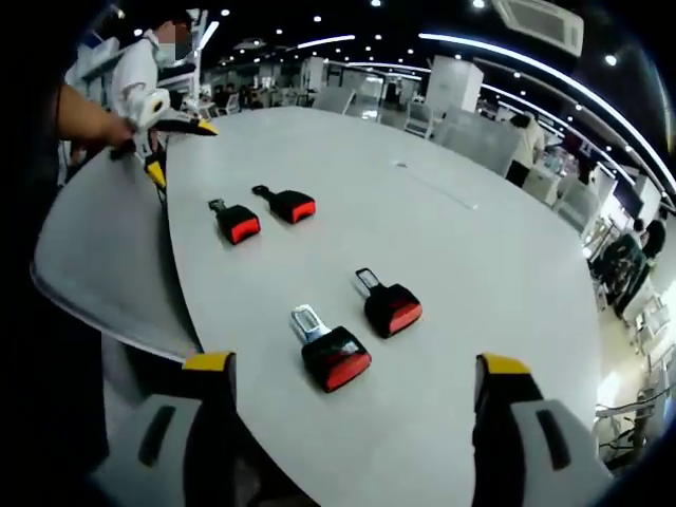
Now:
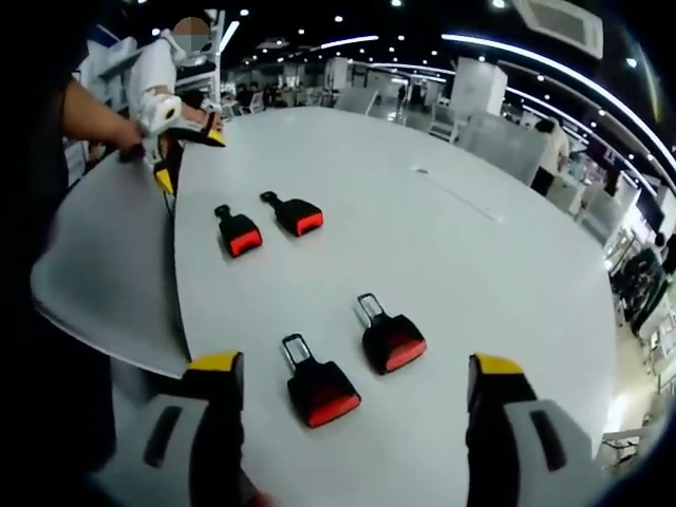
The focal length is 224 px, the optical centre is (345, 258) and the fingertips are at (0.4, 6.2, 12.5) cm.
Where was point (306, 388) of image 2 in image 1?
[319, 354]
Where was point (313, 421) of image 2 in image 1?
[329, 384]
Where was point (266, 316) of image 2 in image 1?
[271, 295]
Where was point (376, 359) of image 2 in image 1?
[379, 324]
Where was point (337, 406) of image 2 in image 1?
[350, 367]
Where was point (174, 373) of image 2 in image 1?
[180, 356]
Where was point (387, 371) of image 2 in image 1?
[390, 334]
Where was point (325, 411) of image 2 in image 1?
[340, 373]
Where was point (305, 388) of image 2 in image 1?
[318, 355]
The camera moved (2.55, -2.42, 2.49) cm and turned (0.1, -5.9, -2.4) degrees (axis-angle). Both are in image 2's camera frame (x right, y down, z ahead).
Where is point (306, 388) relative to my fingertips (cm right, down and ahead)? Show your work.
Match in image 1: (319, 354)
Lens distortion: too large to triangulate
Estimated depth: about 15.6 cm
Right of the camera: about -3.1 cm
Down from the camera: about 10.4 cm
From the fingertips = (right, down, depth) - fingertips = (-3.1, 10.4, 15.6) - (0.4, 6.2, 12.5) = (-3.5, 4.2, 3.1) cm
If I closed now, would that point be between the fingertips? no
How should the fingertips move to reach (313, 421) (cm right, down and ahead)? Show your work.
Match in image 1: (329, 384)
Lens distortion: too large to triangulate
Estimated depth: about 14.1 cm
Right of the camera: about -2.5 cm
Down from the camera: about 12.9 cm
From the fingertips = (right, down, depth) - fingertips = (-2.5, 12.9, 14.1) - (0.4, 6.2, 12.5) = (-2.9, 6.7, 1.6) cm
If I closed now, would that point be between the fingertips? no
